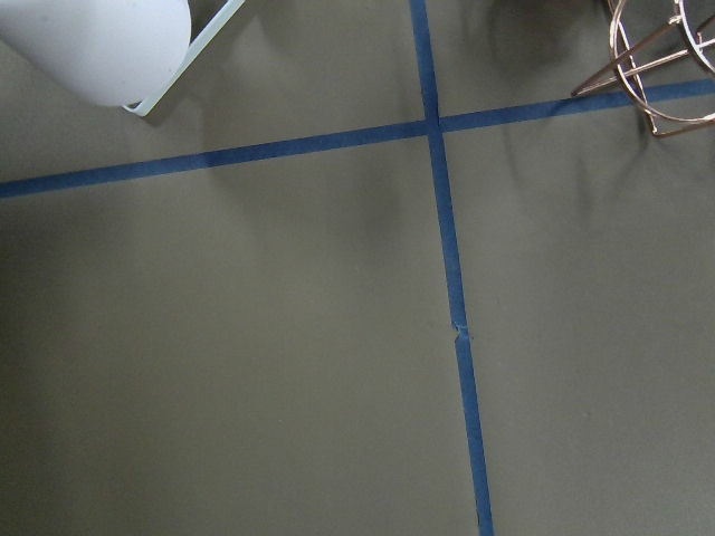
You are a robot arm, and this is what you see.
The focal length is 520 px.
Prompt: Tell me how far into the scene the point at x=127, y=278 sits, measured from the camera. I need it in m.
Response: Close to 0.341 m.

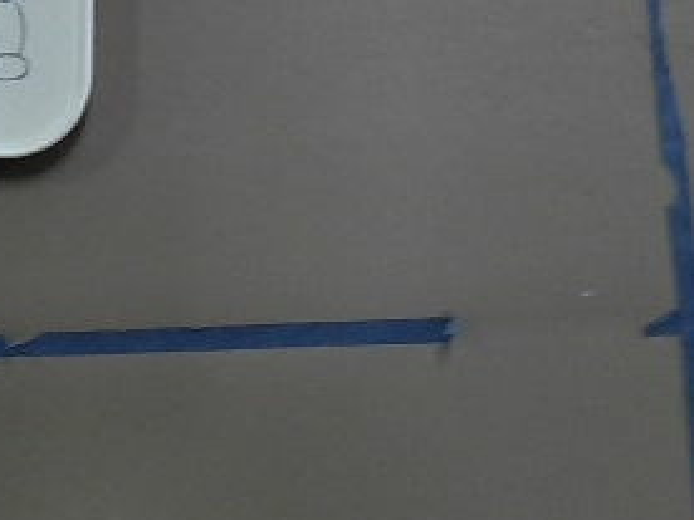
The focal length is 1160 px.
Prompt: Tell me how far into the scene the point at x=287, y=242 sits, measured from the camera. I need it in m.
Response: Close to 0.473 m.

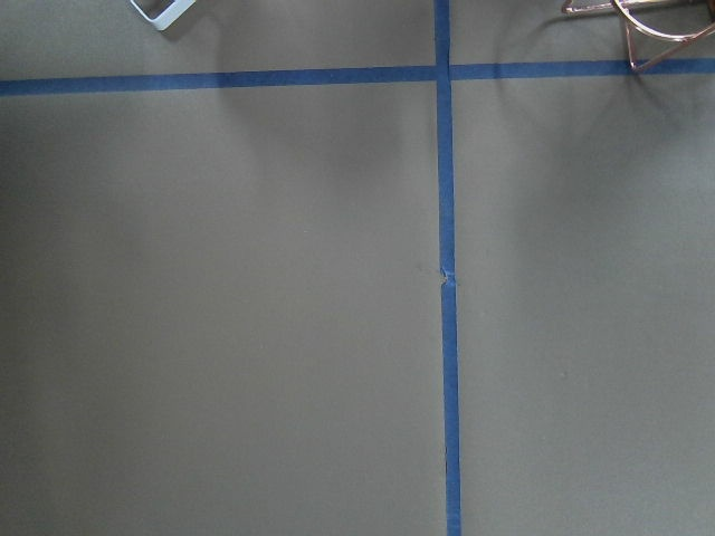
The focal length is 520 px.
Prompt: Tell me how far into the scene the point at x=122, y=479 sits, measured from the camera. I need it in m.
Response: Close to 0.356 m.

